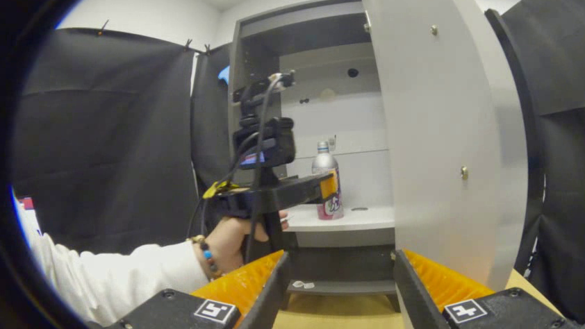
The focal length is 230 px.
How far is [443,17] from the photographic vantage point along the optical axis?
2.83 inches

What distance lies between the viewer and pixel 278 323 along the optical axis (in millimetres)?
473

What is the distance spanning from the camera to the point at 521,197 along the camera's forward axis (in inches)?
2.01

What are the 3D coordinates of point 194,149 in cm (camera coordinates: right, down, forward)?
(-52.9, -8.9, 110.9)

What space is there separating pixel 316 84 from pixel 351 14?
30.3 centimetres

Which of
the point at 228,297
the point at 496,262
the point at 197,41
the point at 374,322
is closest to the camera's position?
the point at 496,262

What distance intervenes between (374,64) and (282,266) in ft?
2.332

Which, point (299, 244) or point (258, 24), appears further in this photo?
point (299, 244)

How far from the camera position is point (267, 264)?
0.398 feet

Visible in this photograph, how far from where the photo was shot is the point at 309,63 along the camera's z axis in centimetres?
69.6

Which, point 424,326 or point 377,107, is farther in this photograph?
point 377,107

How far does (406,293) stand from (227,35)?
1.601 metres

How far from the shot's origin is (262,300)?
0.267 feet

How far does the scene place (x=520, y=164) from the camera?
0.051 meters

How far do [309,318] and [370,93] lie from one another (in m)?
0.783

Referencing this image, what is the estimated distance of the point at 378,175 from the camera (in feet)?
2.080

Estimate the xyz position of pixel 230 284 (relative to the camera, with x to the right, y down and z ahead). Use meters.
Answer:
(-0.035, 0.067, 0.095)

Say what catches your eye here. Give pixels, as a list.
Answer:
- white sleeve (117, 274)
- bottle (324, 162)
